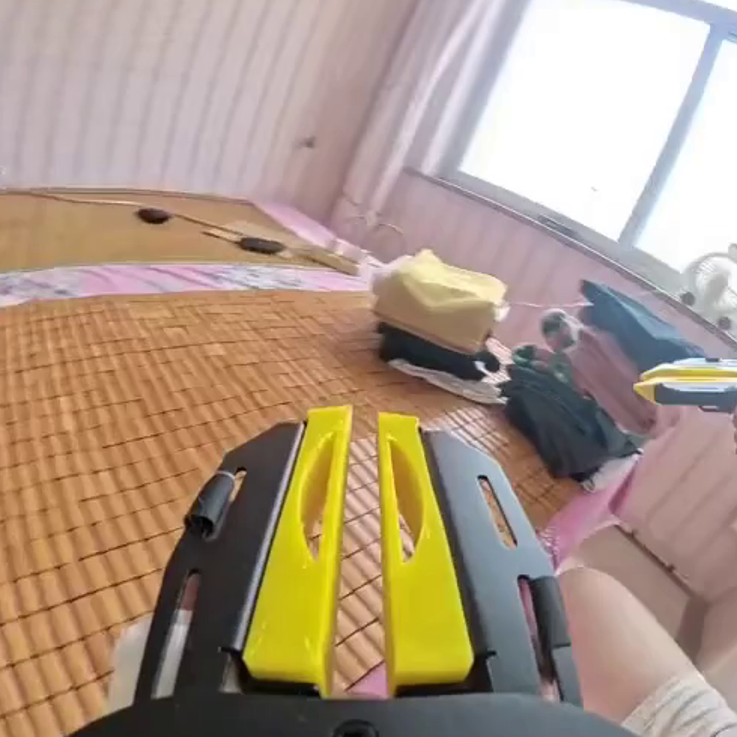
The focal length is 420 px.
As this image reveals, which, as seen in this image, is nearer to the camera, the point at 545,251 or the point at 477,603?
the point at 477,603

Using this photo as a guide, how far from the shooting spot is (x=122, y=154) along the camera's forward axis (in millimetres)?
1543

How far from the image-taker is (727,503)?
4.355ft

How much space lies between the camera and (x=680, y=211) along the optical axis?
147.4 cm

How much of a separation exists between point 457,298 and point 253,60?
1.678m

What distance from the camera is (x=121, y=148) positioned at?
1.525 m

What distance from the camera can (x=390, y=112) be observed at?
85.55 inches

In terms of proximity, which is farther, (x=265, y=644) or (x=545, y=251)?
(x=545, y=251)

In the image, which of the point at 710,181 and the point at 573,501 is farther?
the point at 710,181

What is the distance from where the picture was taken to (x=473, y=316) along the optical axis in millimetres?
937

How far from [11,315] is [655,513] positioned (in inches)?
91.91

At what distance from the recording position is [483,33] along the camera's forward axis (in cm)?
186.5

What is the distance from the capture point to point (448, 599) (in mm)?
68

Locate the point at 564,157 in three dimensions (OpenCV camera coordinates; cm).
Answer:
(94.8, -104.8, 180.9)

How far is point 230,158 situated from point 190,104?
0.348m

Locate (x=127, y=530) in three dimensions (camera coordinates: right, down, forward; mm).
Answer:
(-290, 187, 432)

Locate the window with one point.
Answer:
(698,109)

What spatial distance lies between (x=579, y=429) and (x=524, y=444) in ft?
0.417
